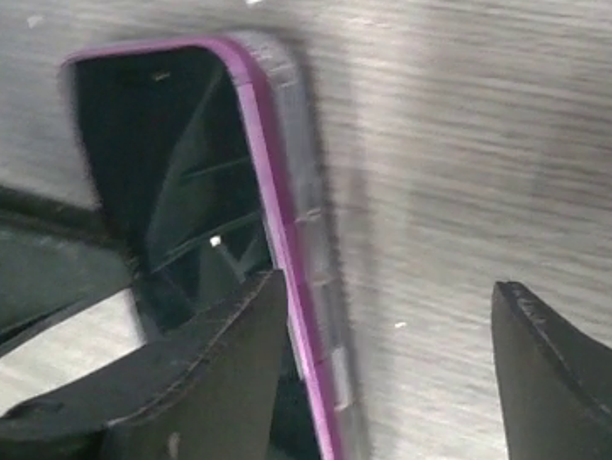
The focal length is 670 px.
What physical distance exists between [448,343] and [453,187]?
4.5 cm

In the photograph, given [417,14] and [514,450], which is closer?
[514,450]

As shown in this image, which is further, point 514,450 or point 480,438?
point 480,438

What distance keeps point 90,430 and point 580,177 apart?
0.392ft

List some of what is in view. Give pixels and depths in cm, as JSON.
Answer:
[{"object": "phone", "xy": [175, 173], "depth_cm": 18.1}]

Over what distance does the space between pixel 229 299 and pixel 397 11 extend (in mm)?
78

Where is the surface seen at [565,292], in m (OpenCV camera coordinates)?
(0.064, 0.016, 0.157)

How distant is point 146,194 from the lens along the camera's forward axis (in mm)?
190

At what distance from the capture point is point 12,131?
236 millimetres

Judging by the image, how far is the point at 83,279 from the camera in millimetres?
197

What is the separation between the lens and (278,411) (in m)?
0.189

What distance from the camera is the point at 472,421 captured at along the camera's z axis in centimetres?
18.4

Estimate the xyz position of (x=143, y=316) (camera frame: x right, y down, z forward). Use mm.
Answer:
(-50, 27, 215)

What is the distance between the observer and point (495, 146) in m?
0.154

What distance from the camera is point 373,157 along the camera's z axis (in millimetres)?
171

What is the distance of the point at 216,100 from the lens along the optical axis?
0.161 meters

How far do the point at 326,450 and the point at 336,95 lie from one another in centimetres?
9.8

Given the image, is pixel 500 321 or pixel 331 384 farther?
pixel 331 384
